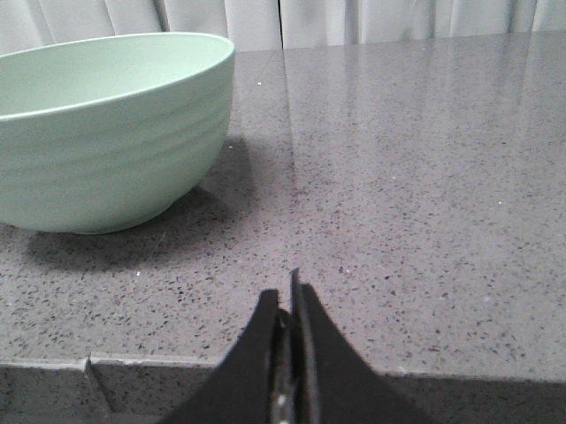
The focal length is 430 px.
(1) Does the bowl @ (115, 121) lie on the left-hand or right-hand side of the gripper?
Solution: Left
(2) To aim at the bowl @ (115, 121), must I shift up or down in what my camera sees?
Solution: Up
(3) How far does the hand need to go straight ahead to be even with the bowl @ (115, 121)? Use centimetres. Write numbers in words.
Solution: Ten centimetres
